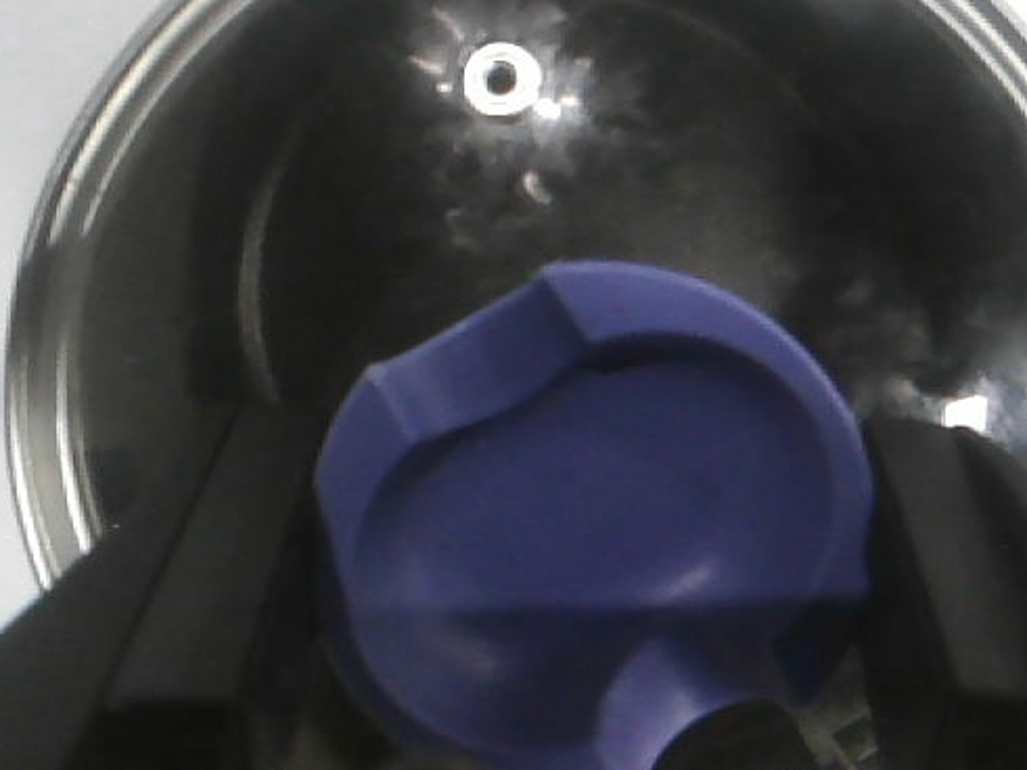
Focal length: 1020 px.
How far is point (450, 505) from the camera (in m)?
0.100
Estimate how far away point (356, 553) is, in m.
0.098
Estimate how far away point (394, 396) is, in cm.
9.6
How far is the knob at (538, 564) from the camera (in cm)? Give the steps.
True size ≈ 5.4 cm
Opposite edges: (352, 681), (830, 381)
Size in the image = √((830 − 352)² + (681 − 381)²) = 564 px
Distance = focal length × true size ÷ size in the image = 1020 × 5.4 ÷ 564 = 9.8 cm
